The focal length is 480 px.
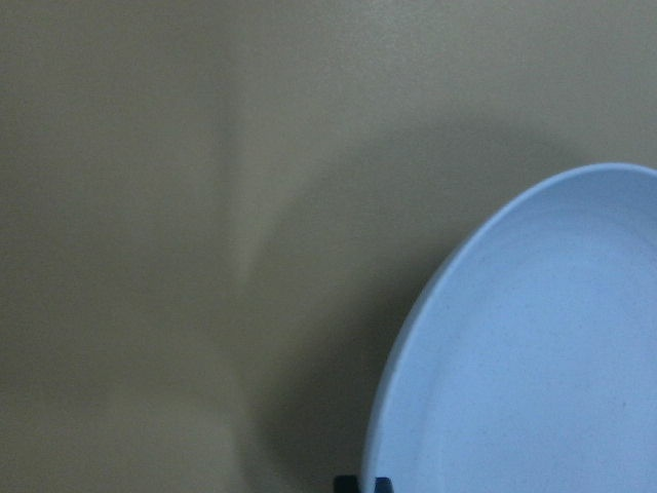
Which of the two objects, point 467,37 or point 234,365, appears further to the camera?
point 467,37

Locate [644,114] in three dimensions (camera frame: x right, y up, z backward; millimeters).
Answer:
(161, 69, -243)

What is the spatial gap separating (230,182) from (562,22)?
0.572ft

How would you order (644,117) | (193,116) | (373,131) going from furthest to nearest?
(644,117)
(373,131)
(193,116)

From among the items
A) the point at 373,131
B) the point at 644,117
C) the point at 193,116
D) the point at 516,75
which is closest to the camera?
the point at 193,116

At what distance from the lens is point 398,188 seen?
20.0cm

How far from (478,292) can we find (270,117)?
0.107 meters

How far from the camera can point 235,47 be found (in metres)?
0.177

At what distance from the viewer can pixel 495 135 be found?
0.704 ft

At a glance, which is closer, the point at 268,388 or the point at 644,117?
the point at 268,388

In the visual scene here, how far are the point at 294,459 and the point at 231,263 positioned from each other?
0.082m

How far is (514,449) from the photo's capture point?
203 mm

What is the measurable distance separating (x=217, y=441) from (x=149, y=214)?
0.289 ft

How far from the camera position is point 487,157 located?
21.4 centimetres

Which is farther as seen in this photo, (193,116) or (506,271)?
(506,271)

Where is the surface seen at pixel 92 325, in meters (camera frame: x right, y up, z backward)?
(-0.082, -0.026, -0.165)

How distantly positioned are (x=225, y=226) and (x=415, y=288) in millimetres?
84

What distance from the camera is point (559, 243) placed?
0.678ft

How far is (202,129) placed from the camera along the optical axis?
0.573 feet

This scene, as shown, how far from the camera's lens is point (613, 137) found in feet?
0.776

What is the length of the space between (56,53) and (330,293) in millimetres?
128

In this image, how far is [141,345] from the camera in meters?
0.170

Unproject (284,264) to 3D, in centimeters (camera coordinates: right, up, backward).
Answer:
(-1.7, -0.6, -18.6)
